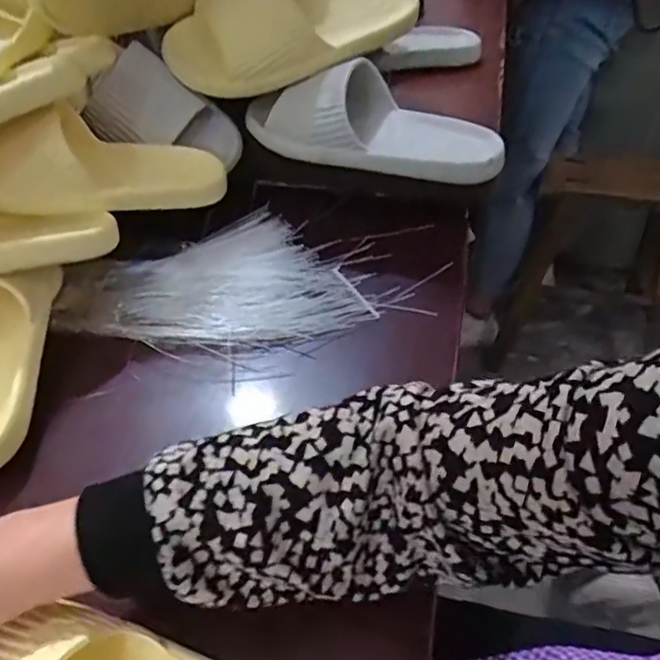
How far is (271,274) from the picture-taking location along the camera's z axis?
572 millimetres

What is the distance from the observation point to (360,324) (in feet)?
1.799

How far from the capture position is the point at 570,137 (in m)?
1.389

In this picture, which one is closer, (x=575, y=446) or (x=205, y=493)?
(x=575, y=446)

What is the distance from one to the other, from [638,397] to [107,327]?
42.8 cm

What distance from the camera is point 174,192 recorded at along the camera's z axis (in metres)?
0.546

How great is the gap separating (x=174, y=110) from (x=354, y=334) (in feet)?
0.959

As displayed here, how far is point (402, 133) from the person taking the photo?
0.631 metres

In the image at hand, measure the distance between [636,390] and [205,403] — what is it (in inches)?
13.95

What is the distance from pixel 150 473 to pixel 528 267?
4.761 ft

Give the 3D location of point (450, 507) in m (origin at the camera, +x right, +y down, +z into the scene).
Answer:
(0.059, 0.087, 0.295)

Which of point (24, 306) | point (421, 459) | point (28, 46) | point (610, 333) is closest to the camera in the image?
point (421, 459)

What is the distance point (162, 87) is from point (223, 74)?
65 mm

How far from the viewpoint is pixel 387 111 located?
24.46 inches

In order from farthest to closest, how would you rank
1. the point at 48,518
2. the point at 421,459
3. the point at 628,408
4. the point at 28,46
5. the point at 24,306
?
1. the point at 28,46
2. the point at 24,306
3. the point at 48,518
4. the point at 421,459
5. the point at 628,408

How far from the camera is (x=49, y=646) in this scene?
30.5 cm

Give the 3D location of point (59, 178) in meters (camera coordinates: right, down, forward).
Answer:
(-0.227, -0.127, 0.504)

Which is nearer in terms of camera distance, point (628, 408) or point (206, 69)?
point (628, 408)

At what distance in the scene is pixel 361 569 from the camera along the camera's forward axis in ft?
1.095

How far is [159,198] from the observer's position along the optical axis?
21.13 inches

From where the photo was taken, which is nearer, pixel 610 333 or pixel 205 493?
pixel 205 493

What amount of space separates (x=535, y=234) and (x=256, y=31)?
106.1 cm

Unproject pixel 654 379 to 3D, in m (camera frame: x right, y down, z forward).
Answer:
(0.130, 0.020, 0.241)
